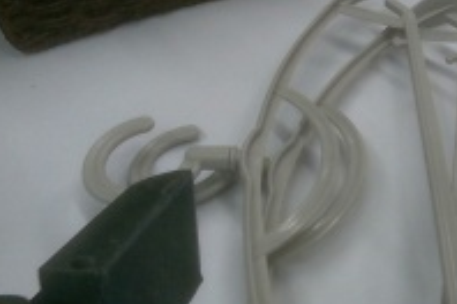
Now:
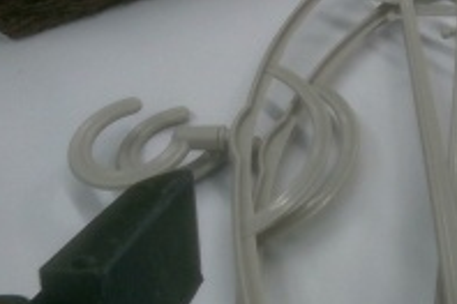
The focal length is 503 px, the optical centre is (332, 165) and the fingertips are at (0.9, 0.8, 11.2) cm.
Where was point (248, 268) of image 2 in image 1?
[259, 288]
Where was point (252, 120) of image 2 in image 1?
[262, 141]
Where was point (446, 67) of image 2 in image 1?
[450, 92]
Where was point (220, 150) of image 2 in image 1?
[231, 170]
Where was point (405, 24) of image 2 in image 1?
[410, 48]
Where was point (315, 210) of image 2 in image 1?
[323, 232]
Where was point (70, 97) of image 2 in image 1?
[82, 114]
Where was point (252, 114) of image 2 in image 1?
[262, 134]
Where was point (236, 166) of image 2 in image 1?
[247, 186]
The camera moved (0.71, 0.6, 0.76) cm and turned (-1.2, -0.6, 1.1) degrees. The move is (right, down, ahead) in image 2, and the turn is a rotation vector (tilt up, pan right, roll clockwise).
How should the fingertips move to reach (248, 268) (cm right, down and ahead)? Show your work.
Match in image 1: (259, 288)
Lens distortion: small
With the camera's turn undone = (259, 288) rotated by (1.2, 0.6, -1.1) degrees = (267, 278)
Shift in x = 267 − 248 = 19 px
Pixels from centre = 267 − 332 = -65 px
Depth = (focal length × move right − pixels from centre × move ahead) ÷ shift = (503 × 0.71 − (-65) × 0.76) ÷ 19 = (357.13 − (-49.4)) ÷ 19 = 406.53 ÷ 19 = 21.4 cm
Right of the camera = (x − centre x) × depth ÷ focal length = (248 − 332) × 21.4 ÷ 503 = -3.6 cm
Down from the camera = (y − centre y) × depth ÷ focal length = (268 − 165) × 21.4 ÷ 503 = 4.4 cm
Offset = (right, down, depth) − fingertips = (-3.6, 4.4, 21.4) − (0.9, 0.8, 11.2) = (-4.5, 3.6, 10.2) cm
Between the fingers? no
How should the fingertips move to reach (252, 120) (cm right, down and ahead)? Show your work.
Match in image 1: (262, 141)
Lens distortion: small
With the camera's turn undone = (262, 141) rotated by (1.2, 0.6, -1.1) degrees = (267, 132)
Shift in x = 267 − 252 = 15 px
Pixels from centre = 267 − 332 = -65 px
Depth = (focal length × move right − pixels from centre × move ahead) ÷ shift = (503 × 0.71 − (-65) × 0.76) ÷ 15 = (357.13 − (-49.4)) ÷ 15 = 406.53 ÷ 15 = 27.1 cm
Right of the camera = (x − centre x) × depth ÷ focal length = (252 − 332) × 27.1 ÷ 503 = -4.3 cm
Down from the camera = (y − centre y) × depth ÷ focal length = (120 − 165) × 27.1 ÷ 503 = -2.4 cm
Offset = (right, down, depth) − fingertips = (-4.3, -2.4, 27.1) − (0.9, 0.8, 11.2) = (-5.2, -3.2, 15.9) cm
Between the fingers? no
